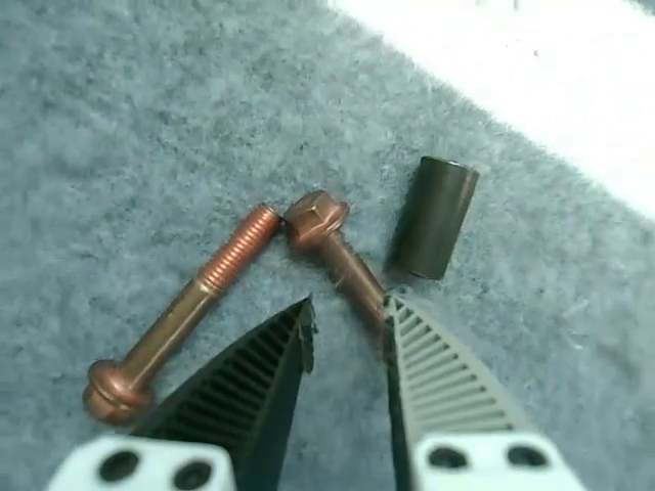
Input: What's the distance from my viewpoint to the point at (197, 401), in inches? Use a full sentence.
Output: Seen from the camera, the point at (197, 401) lies at a depth of 3.7 in.
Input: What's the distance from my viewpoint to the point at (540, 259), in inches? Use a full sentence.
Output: Seen from the camera, the point at (540, 259) lies at a depth of 6.2 in.
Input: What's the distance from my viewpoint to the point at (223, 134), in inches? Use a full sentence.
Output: Seen from the camera, the point at (223, 134) lies at a depth of 5.3 in.
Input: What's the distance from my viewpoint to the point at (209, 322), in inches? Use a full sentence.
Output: Seen from the camera, the point at (209, 322) lies at a depth of 5.6 in.
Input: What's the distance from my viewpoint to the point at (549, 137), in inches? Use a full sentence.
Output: Seen from the camera, the point at (549, 137) lies at a depth of 6.0 in.
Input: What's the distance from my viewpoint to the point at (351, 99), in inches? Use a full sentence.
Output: Seen from the camera, the point at (351, 99) lies at a depth of 5.5 in.
